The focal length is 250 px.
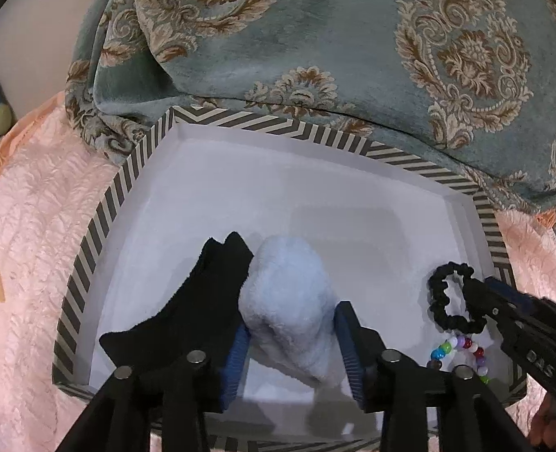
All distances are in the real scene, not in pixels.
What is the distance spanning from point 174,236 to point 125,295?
54 millimetres

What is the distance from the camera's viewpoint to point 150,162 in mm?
180

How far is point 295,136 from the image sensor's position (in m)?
0.214

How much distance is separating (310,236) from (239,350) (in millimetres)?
108

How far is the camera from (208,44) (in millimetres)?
200

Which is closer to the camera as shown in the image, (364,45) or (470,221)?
(364,45)

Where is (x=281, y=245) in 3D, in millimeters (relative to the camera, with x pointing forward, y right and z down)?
(111, 1, 8)

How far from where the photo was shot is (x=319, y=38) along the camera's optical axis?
196mm

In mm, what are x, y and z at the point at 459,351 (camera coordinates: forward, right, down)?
(141, 142, 97)

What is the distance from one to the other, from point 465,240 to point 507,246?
0.336 ft

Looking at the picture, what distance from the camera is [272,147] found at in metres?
0.218

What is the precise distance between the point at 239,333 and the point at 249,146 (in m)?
0.169

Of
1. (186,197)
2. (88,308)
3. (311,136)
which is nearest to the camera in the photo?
(88,308)

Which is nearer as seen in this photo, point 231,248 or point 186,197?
point 231,248

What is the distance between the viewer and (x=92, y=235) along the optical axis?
0.409 ft

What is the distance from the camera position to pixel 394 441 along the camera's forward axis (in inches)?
1.45

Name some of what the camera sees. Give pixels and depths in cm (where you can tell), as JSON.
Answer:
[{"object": "striped-rim tray", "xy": [102, 230], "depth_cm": 13.4}, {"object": "pale blue fluffy scrunchie", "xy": [291, 308], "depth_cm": 9.4}, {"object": "multicoloured bead bracelet", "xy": [459, 350]}]

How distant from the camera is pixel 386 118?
0.742 ft
